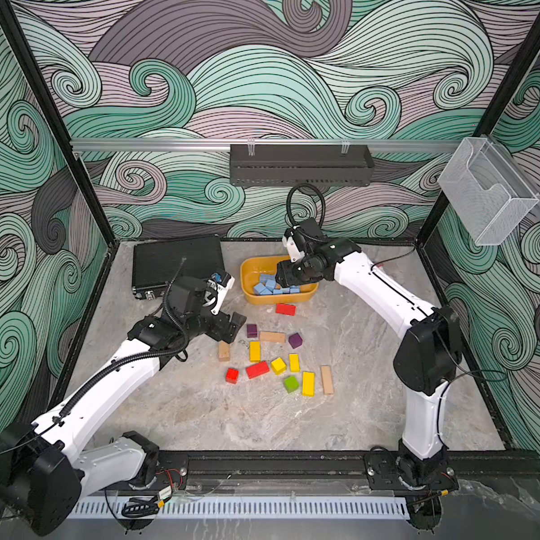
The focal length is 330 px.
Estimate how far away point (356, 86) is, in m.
0.866
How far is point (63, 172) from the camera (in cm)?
98.3
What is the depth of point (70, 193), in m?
1.016
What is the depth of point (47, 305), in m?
0.904
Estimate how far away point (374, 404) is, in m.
0.852
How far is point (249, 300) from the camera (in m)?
1.049
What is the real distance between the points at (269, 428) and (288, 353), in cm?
20.9
